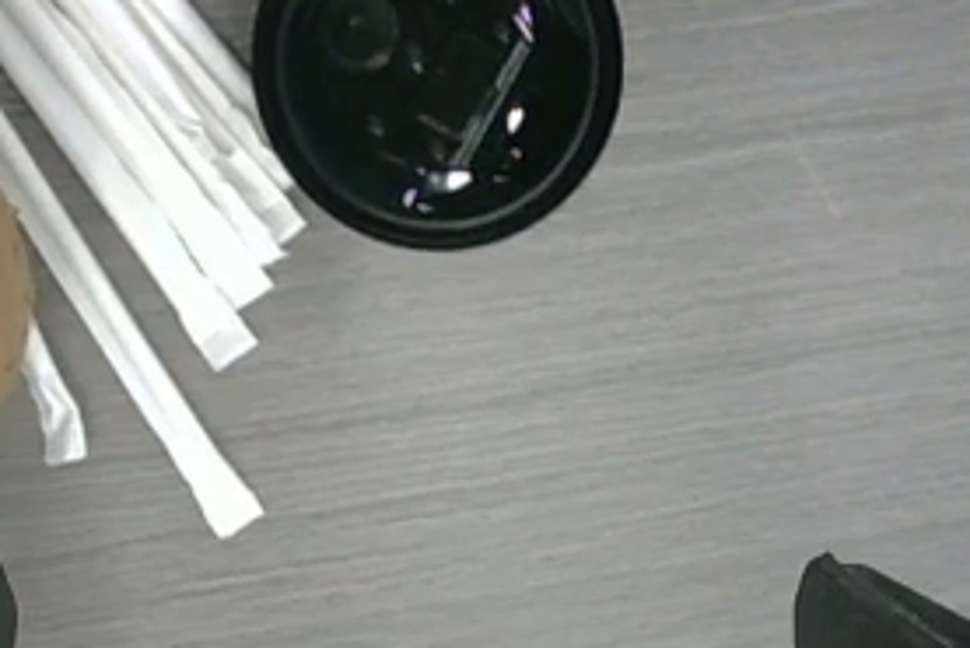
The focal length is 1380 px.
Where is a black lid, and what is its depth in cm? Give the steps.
Pixel: (439, 29)
Endpoints: (257, 59), (621, 59)
Apparent size = 621 - 257 = 364 px
Physical size ≈ 9.0 cm
Depth = focal length * physical size / apparent size = 1380 * 9.0 / 364 = 34.1 cm
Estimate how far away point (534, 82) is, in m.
0.346
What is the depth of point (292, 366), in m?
0.387
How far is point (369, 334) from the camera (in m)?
0.388
